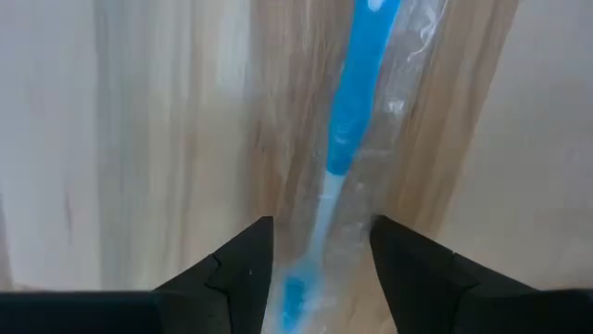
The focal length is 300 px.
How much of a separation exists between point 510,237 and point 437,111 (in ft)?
0.166

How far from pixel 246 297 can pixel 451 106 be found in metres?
0.079

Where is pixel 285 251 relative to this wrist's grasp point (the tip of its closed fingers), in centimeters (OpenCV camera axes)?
(-1.5, 1.2, 0.3)

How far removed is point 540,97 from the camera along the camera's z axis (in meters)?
0.088

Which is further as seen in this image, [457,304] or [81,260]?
[81,260]

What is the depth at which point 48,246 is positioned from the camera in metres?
0.124

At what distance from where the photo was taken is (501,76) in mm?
87

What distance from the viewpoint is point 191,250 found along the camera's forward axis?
0.383ft

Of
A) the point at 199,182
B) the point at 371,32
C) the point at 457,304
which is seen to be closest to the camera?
the point at 457,304

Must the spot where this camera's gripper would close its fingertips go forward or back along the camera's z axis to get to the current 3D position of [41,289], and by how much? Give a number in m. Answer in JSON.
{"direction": "forward", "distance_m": 0.023}

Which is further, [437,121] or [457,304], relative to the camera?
[437,121]

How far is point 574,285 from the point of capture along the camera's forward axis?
103mm

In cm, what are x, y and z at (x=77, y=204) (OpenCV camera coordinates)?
(-8.7, 1.4, 11.7)

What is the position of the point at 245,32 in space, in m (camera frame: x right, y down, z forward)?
(-0.016, -0.042, 0.091)

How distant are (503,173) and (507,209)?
0.013 m

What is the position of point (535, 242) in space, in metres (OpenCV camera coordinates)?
(0.080, 0.025, 0.100)

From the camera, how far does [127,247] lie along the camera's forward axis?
0.393 ft

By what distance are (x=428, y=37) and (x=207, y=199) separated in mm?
89

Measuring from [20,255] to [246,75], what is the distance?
0.415 ft

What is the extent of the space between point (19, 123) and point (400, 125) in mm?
135

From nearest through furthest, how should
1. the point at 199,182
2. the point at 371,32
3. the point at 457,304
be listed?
the point at 457,304 < the point at 371,32 < the point at 199,182

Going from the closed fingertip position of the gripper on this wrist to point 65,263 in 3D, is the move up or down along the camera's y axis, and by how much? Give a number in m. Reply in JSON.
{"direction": "down", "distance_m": 0.020}

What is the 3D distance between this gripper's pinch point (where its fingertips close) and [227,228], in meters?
0.037

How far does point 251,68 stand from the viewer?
0.310 ft

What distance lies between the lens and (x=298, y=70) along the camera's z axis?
93mm

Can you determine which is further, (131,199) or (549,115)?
(131,199)

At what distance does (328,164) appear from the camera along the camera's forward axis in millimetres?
101
